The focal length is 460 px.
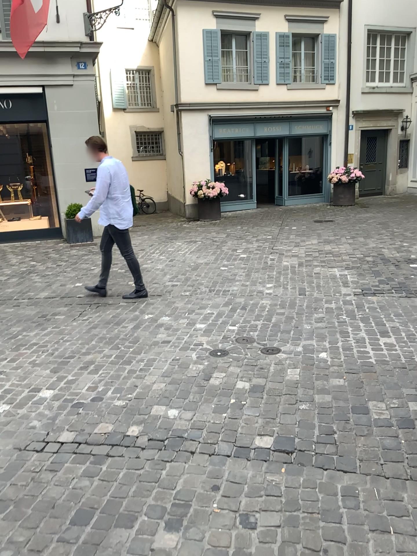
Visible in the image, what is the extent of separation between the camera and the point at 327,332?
4.06 meters

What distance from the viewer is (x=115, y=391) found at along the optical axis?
3.26 m

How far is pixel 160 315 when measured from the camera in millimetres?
4758

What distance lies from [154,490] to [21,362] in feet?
6.55

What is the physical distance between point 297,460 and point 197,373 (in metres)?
1.15

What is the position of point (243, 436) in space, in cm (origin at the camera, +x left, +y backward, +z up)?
(-21, -268, -95)

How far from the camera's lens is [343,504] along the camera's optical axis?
213 cm

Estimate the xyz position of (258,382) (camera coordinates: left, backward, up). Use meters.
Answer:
(-0.36, -3.26, -0.78)

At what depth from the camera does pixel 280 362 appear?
11.6 feet

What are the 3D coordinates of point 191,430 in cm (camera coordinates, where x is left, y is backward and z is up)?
(10, -277, -94)

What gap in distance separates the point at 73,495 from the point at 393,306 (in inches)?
139

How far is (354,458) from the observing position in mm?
2445

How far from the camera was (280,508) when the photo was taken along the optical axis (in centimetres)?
212

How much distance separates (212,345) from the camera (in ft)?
12.9

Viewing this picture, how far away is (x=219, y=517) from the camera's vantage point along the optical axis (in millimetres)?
2072

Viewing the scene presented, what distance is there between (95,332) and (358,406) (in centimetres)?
248

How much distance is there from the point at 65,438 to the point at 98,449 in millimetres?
252
